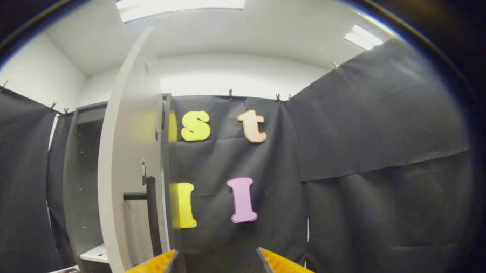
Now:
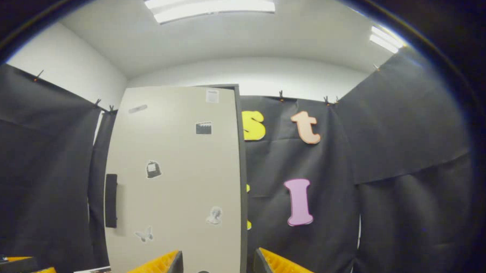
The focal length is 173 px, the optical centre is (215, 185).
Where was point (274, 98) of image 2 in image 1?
[223, 97]
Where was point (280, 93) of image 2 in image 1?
[230, 92]
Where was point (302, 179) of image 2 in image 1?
[245, 178]
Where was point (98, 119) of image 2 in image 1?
[54, 123]
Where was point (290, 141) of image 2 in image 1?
[235, 141]
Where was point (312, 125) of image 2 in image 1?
[258, 123]
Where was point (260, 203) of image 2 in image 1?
[204, 202]
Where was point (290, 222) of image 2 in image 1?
[234, 219]
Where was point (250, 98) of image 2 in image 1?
[198, 97]
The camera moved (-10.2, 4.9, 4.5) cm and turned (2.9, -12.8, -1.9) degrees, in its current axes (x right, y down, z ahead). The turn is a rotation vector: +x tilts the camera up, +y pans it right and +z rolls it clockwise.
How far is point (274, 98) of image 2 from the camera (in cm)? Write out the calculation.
Same point in image 1: (223, 97)
Lens distortion: too large to triangulate
Depth ~ 107.6 cm
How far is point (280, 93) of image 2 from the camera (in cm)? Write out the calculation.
Same point in image 1: (230, 92)
Lens distortion: too large to triangulate
Depth ~ 107.0 cm
